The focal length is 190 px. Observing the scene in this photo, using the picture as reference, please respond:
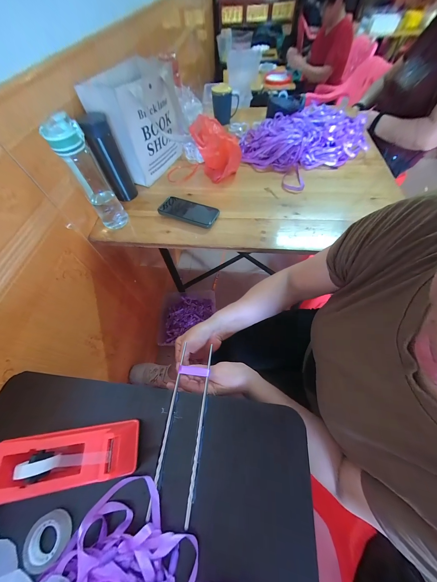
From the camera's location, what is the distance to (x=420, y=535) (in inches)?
6.72

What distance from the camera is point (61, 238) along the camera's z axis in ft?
1.50

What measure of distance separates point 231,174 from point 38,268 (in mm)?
592

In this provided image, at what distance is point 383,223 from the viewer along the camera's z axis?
22.8 centimetres

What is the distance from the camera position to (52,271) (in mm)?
440

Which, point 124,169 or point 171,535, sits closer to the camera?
point 171,535

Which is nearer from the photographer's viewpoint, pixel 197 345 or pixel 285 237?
pixel 197 345

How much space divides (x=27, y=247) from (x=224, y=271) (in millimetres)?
1035

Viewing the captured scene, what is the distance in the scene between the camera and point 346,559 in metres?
0.42

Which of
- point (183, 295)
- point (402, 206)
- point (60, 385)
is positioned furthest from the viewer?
point (183, 295)

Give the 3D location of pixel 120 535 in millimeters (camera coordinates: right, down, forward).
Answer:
(-118, 294, 233)

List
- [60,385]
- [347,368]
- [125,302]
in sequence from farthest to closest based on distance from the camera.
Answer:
1. [125,302]
2. [60,385]
3. [347,368]

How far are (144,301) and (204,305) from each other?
336 mm

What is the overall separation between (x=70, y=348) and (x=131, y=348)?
1.152 ft

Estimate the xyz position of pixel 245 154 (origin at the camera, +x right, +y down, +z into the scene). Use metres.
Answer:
(0.095, -0.479, 0.679)

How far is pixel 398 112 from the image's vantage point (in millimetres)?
838

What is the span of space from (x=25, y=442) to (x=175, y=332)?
78.8 centimetres

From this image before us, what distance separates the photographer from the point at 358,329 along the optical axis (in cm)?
24.8

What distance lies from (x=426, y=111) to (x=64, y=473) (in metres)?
1.54

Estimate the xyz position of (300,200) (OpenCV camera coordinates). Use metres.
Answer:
(0.240, -0.263, 0.564)

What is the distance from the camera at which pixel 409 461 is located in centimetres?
17.3

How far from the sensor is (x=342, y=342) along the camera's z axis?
28.1 cm

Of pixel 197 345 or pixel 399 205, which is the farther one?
pixel 197 345
